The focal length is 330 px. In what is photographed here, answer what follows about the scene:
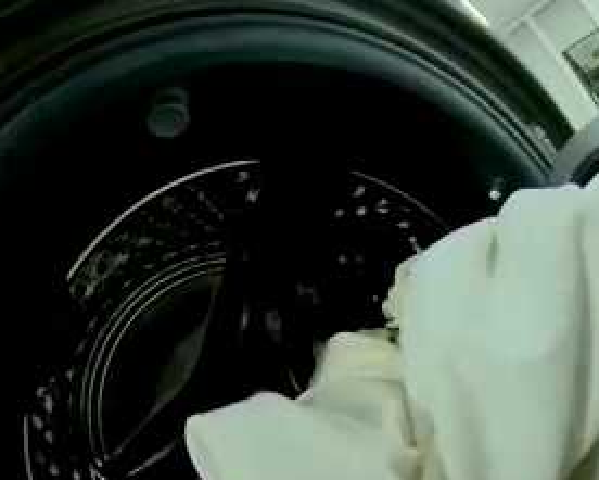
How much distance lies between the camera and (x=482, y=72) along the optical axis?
7.22 inches

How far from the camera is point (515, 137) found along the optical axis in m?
0.184

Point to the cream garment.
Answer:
(439, 461)

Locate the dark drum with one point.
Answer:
(155,372)

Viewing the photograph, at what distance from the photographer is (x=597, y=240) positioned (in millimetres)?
78

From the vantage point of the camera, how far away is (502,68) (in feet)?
0.626

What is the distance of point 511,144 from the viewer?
183mm
